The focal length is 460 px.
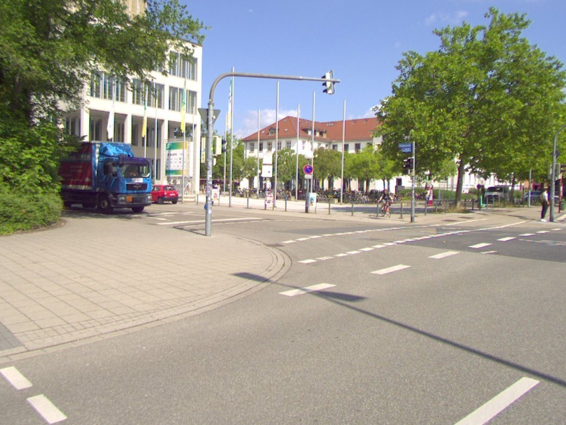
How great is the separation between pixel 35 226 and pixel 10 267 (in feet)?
21.2

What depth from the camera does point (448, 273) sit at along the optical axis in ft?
30.6

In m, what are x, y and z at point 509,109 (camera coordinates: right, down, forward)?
(12.20, -5.42, 27.15)

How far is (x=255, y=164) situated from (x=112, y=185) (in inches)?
1431

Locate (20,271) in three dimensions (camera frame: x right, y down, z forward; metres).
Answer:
(-4.28, 0.94, 7.06)

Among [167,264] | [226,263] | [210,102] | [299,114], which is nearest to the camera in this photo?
[167,264]

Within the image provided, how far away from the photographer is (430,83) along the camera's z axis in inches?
1174

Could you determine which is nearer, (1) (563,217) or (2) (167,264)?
(2) (167,264)

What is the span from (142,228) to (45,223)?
3272 mm

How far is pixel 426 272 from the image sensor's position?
9.36m

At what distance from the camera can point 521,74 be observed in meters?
28.9

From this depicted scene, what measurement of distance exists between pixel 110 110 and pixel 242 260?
38.2 m

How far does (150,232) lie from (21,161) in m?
4.94

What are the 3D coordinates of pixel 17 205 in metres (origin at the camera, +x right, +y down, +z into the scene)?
(-7.56, -0.17, 12.31)

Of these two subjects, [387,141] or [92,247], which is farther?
[387,141]

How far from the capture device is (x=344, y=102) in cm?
4652

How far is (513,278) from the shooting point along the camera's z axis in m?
8.93

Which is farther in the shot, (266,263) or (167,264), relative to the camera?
(266,263)

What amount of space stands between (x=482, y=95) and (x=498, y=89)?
255 cm

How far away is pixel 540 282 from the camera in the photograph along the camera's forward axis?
8.52 meters

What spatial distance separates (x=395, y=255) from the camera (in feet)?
37.8

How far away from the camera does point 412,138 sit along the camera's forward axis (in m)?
30.0

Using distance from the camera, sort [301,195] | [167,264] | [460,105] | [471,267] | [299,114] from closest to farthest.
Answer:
[167,264]
[471,267]
[460,105]
[299,114]
[301,195]
